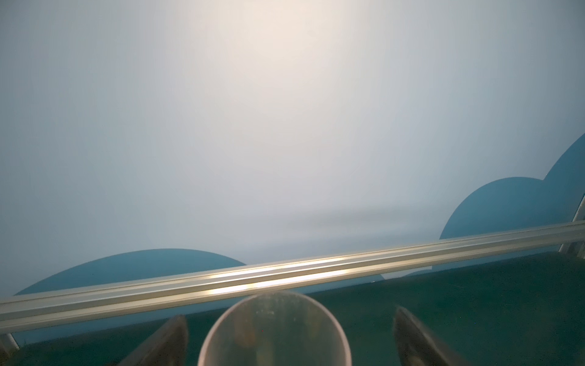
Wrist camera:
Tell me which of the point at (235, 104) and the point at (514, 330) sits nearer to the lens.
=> Looks like the point at (235, 104).
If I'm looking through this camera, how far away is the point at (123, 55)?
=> The point at (123, 55) sits about 0.225 meters away.
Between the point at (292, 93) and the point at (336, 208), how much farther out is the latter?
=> 0.072 meters behind.
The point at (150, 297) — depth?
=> I'd say 0.283 meters.
